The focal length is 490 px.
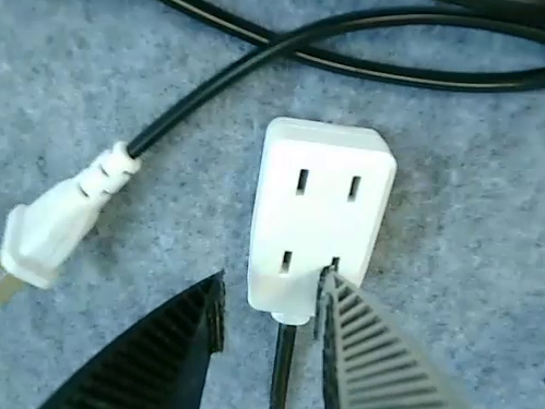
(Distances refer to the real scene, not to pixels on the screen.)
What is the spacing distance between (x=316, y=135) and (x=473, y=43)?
0.156 feet

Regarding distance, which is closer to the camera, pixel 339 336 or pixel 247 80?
pixel 339 336

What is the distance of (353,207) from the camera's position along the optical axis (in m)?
0.14

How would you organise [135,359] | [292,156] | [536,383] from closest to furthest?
[135,359], [292,156], [536,383]

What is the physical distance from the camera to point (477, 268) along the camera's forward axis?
0.529 ft

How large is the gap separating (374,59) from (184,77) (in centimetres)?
5.3

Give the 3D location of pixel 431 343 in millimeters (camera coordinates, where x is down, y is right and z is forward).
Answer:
(48, 55, 172)

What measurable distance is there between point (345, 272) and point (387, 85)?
5.5 cm

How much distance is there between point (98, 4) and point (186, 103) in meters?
0.04

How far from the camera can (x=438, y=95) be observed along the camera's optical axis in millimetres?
142

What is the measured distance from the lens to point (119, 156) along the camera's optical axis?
0.462ft

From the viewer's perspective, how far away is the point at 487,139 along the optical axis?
0.477ft

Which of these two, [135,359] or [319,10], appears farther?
[319,10]

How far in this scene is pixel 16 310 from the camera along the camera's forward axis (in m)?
0.18

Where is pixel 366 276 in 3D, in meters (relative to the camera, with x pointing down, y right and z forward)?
(0.024, 0.031, 0.164)

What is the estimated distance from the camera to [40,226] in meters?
0.15

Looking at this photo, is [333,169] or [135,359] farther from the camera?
[333,169]

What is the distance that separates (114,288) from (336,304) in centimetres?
8.8

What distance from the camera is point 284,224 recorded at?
14.2 cm

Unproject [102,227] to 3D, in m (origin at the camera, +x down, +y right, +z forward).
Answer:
(0.008, -0.057, 0.161)

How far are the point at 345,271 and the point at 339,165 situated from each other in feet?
0.11

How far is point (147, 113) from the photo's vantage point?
0.15 metres

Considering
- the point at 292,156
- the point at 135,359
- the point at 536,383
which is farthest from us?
the point at 536,383
